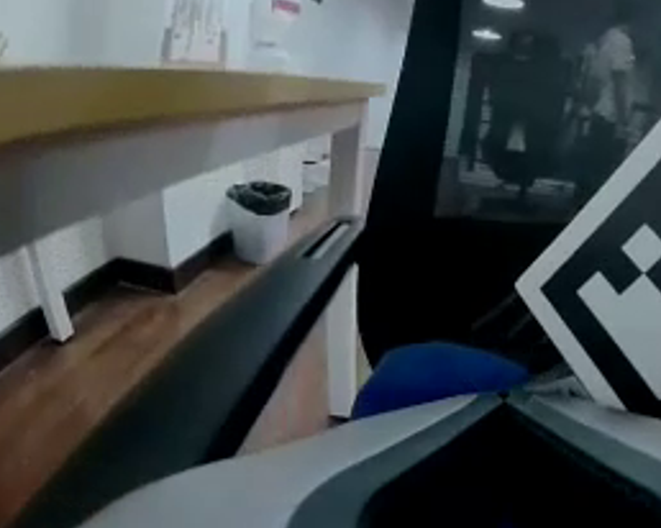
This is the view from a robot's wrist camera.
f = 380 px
pixel <149, 278> depth estimate ... 58.8 in.
pixel <234, 252> distance to camera ... 70.5 in.
distance from camera to pixel <511, 1> ... 10.1 in.
pixel <480, 6> camera distance ... 10.4 in.
pixel <470, 193> z distance from camera ... 10.5 in.
3D dist pixel <149, 278> to pixel <470, 193> ... 56.9 in.
pixel <152, 39> observed depth ... 44.3 in.
